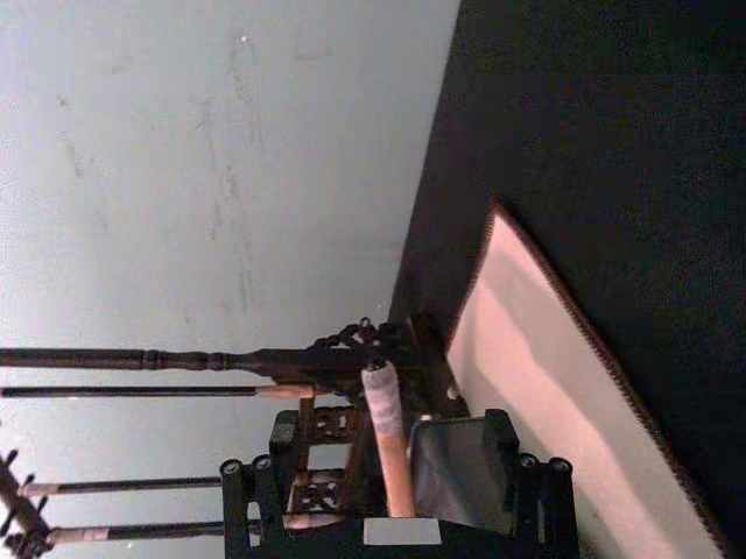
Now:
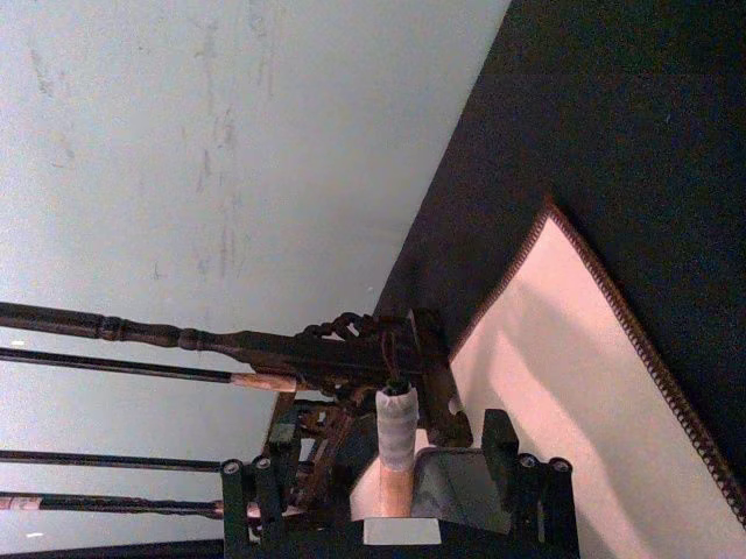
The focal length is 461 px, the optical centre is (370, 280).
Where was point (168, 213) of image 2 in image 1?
[191, 262]
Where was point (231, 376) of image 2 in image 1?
[256, 389]
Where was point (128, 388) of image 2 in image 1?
[175, 427]
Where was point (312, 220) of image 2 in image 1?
[316, 250]
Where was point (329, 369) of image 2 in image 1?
[338, 373]
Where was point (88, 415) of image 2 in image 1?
[142, 458]
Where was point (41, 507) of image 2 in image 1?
[109, 536]
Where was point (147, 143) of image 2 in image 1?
[166, 205]
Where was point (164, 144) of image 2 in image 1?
[180, 204]
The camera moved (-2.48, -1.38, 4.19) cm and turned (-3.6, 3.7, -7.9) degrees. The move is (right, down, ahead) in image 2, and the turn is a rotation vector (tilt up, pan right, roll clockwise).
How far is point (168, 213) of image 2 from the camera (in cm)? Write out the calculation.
In image 1: (191, 262)
Lens distortion: small
Corrected for the turn = (191, 262) rotated by (3.6, -3.7, 7.9) degrees = (161, 205)
Disparity in y = 205 - 213 = -8 px, too small to triangulate
Estimated depth ~ 38.6 cm
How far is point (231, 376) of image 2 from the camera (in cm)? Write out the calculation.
In image 1: (256, 389)
Lens distortion: small
Corrected for the turn = (256, 389) rotated by (3.6, -3.7, 7.9) degrees = (213, 342)
Disparity in y = 342 - 376 = -34 px
Pixels from centre = 342 - 280 = 62 px
Depth = (focal length * move down - pixels from centre * move ahead) / disparity = (461 * (-1.38) - 62 * 4.19) / (-34) = (-636.18 - 259.78) / (-34) = -895.96 / (-34) = 26.4 cm
